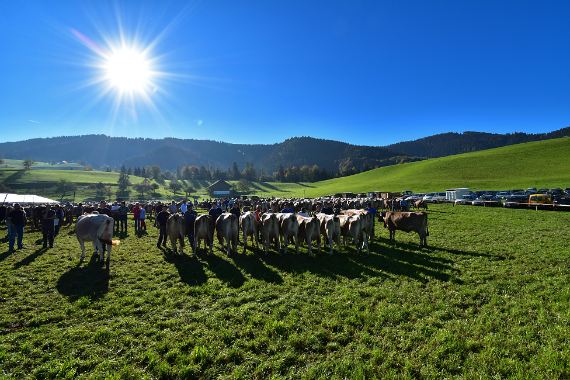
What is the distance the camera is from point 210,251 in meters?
10.4

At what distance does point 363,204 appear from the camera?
2762cm

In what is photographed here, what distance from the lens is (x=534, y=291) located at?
20.0ft

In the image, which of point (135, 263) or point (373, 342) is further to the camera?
point (135, 263)

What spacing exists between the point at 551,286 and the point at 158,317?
9.91 meters

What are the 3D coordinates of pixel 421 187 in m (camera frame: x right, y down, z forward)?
(35.19, -0.68, 61.19)

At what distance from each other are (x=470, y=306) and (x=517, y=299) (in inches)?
51.6

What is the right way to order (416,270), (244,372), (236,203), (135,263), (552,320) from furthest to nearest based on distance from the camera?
(236,203)
(135,263)
(416,270)
(552,320)
(244,372)

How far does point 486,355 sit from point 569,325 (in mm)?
2254

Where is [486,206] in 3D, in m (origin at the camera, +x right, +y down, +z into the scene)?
(25.28, 2.09, 29.80)

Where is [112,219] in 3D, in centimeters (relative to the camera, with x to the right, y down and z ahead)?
(-700, 120, 962)

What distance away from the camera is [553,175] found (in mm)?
55375

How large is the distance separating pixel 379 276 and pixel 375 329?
10.2 feet

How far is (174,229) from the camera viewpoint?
10469 millimetres

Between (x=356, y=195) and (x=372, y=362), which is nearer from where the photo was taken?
(x=372, y=362)

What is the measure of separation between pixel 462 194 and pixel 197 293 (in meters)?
42.9

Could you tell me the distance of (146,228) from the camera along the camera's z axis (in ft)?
63.7

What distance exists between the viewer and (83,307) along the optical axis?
228 inches

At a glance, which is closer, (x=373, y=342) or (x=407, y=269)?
(x=373, y=342)

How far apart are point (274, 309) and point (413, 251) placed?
7714 millimetres

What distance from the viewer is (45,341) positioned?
14.5 feet

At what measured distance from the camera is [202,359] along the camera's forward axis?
392 centimetres

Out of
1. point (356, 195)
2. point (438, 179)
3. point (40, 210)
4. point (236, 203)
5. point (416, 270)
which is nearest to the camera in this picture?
point (416, 270)
